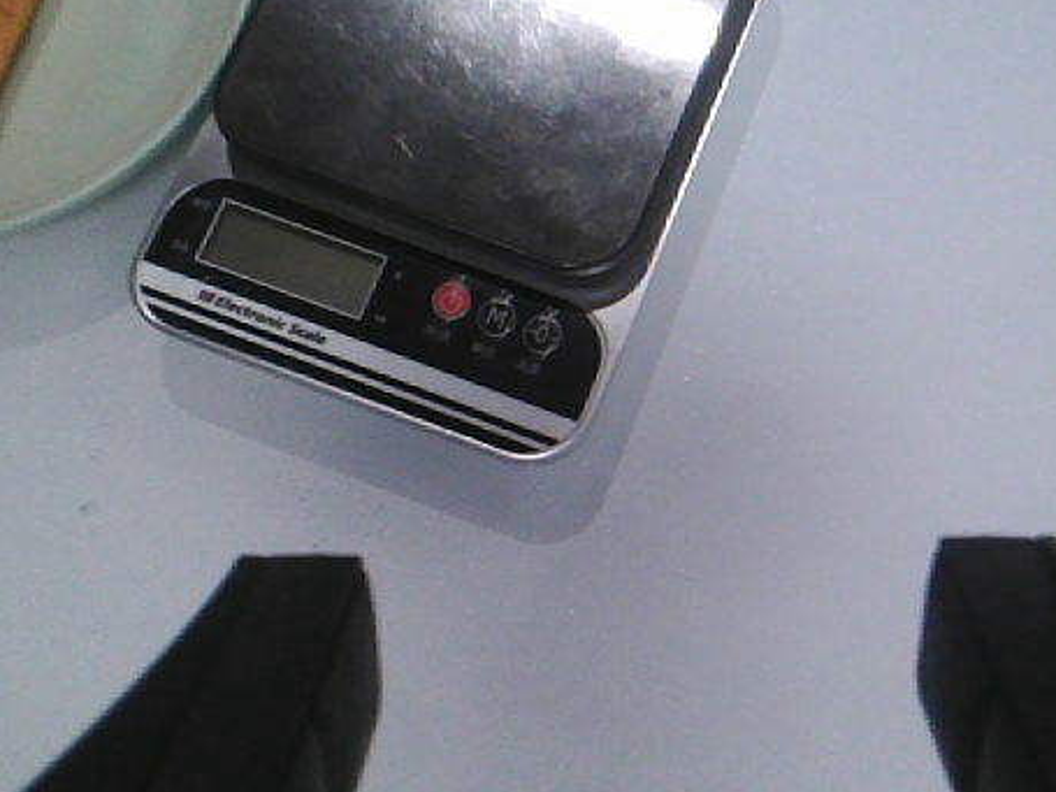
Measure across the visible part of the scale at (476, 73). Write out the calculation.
Real span ≈ 14.2 cm
Edges: (248, 22), (680, 193)
Span in pixels = sqrt((680 - 248)^2 + (193 - 22)^2) = 465 px
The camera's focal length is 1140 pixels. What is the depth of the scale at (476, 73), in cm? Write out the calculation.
Depth = focal length * real span / span in pixels = 1140 * 14.2 / 465 = 34.8 cm
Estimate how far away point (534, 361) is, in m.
0.334
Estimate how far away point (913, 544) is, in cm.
34.2
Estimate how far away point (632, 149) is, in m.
0.338
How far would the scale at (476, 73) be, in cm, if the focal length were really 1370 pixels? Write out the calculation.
Depth = focal length * real span / span in pixels = 1370 * 14.2 / 465 = 41.8 cm
